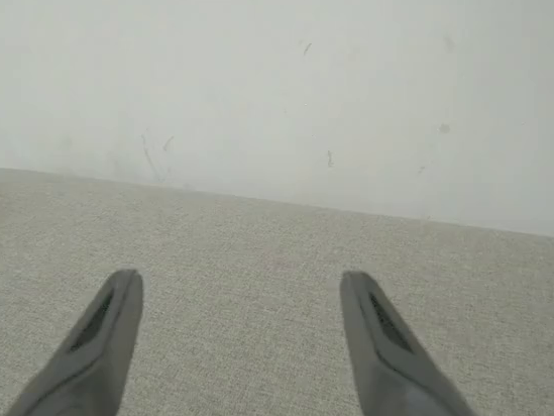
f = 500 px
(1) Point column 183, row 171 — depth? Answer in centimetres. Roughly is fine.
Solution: Roughly 69 centimetres.
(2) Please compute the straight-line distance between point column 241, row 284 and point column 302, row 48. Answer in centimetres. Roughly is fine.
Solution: 31 centimetres or so.
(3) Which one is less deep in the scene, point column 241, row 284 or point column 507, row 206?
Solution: The nearer one is point column 241, row 284.
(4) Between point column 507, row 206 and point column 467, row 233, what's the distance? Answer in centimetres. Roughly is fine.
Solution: They're about 17 centimetres apart.
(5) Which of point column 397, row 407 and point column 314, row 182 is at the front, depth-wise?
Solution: Point column 397, row 407 is closer.
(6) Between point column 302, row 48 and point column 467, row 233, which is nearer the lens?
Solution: Point column 467, row 233, it seems.
